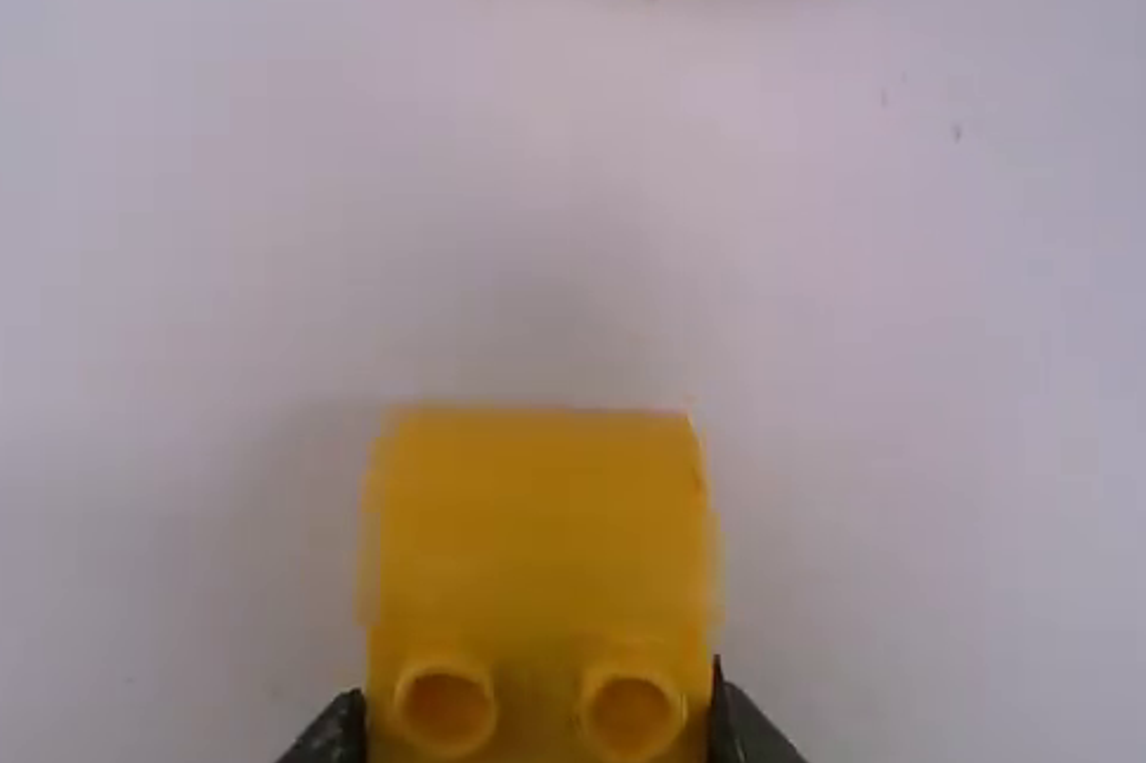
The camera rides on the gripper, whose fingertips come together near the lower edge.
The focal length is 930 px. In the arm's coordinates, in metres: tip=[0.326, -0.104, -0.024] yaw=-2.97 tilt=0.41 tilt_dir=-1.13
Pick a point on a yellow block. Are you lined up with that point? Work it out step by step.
Yellow block: at (542, 754)
Spot straight below the gripper: (518, 742)
Offset right in the picture ≈ 0.004 m
Offset up in the picture ≈ 0.004 m
Picture right, in the arm's axes = (cos(yaw), sin(yaw)) = (cos(-2.97), sin(-2.97)) = (-0.985, -0.171)
Picture up, in the arm's axes = (-sin(yaw), cos(yaw)) = (0.171, -0.985)
Move = offset right × picture right + offset up × picture up = 0.004 × (-0.985, -0.171) + 0.004 × (0.171, -0.985) = (-0.003, -0.005) m
New position = tip + move = (0.326, -0.104) + (-0.003, -0.005) = (0.323, -0.109) m
Distance to move = √((-0.003)² + (-0.005)²) = 0.006 m
Lined up (within 0.02 m)? 0.006 < 0.02, so yes
